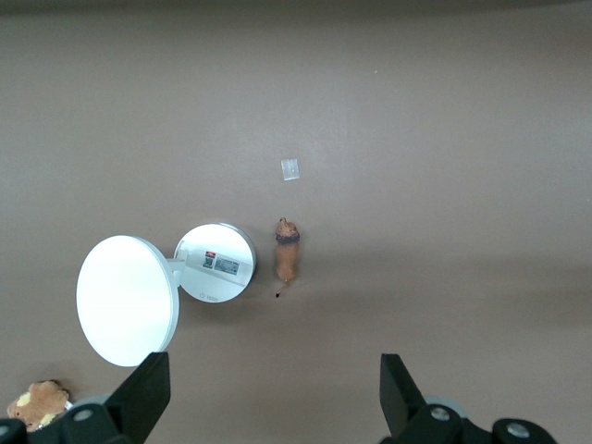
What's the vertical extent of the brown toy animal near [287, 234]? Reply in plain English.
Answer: It stands 2.9 inches high.
